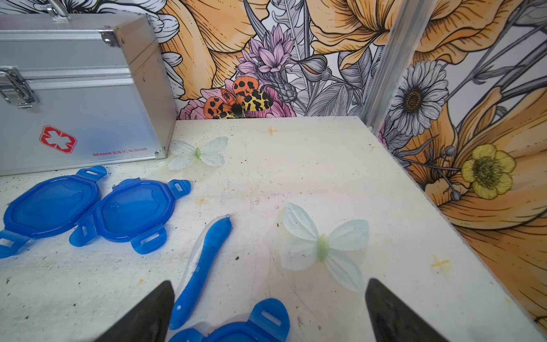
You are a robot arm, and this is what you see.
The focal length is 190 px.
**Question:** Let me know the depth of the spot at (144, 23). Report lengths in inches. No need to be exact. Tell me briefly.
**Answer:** I'd estimate 11 inches.

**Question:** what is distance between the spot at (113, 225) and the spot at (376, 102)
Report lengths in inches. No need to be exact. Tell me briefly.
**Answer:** About 21 inches.

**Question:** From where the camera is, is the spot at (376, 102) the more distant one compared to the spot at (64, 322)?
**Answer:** yes

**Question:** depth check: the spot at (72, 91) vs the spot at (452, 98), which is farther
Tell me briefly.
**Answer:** the spot at (452, 98)

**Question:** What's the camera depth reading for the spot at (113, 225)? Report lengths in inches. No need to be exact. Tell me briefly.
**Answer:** Maybe 9 inches.

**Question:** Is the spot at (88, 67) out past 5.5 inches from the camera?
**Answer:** yes

